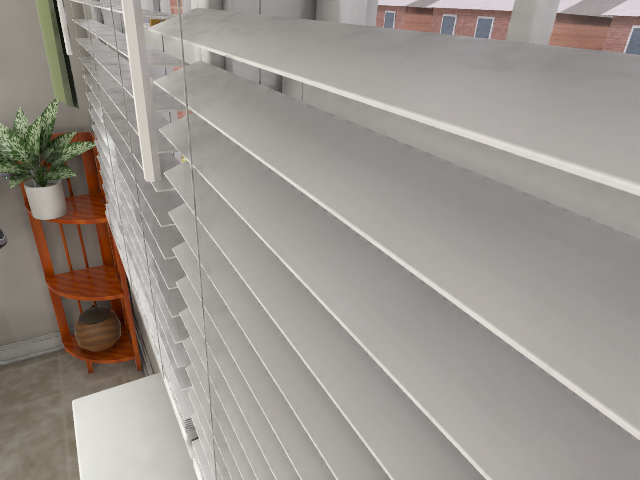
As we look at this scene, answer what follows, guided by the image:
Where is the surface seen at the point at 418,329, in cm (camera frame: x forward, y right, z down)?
(16.3, 3.7, 3.3)

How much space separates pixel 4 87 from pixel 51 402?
1.171 meters

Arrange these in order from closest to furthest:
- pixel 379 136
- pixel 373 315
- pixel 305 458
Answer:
pixel 373 315 → pixel 379 136 → pixel 305 458

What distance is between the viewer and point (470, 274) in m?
0.123

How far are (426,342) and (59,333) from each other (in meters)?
2.179

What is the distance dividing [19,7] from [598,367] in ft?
6.054

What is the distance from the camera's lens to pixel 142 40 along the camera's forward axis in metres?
0.313

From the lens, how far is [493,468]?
12.1 cm

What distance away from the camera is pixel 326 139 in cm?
21.2

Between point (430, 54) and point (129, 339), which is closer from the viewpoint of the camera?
point (430, 54)

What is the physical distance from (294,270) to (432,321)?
7.1 cm

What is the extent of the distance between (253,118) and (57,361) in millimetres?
2067

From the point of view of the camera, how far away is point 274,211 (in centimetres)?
25.2

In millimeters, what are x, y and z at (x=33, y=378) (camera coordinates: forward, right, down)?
(1815, -1182, 572)

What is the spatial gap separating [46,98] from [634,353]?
73.52 inches

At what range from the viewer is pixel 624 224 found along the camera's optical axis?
0.189 m

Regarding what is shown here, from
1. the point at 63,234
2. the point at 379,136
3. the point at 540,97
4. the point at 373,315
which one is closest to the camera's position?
the point at 540,97

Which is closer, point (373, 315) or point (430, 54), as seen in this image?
point (430, 54)

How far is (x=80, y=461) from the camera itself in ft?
2.570

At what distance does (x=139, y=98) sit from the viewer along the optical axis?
0.328 m

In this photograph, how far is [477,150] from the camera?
24.9 cm

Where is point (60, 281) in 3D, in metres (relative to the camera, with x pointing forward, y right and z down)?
(1.738, -1.026, 0.164)

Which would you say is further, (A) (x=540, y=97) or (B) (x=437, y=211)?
(B) (x=437, y=211)
